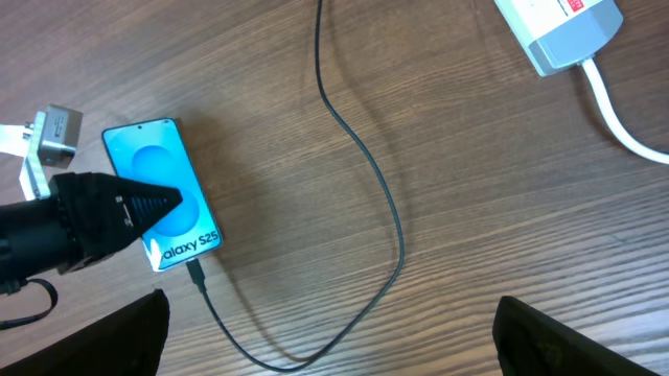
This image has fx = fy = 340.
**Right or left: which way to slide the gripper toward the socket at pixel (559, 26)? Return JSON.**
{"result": "right"}

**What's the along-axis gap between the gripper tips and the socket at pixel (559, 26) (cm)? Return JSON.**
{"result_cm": 22.5}

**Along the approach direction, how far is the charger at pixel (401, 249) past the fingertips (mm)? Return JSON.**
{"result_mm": 198}

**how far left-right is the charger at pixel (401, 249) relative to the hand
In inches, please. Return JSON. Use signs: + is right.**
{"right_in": 2.6}

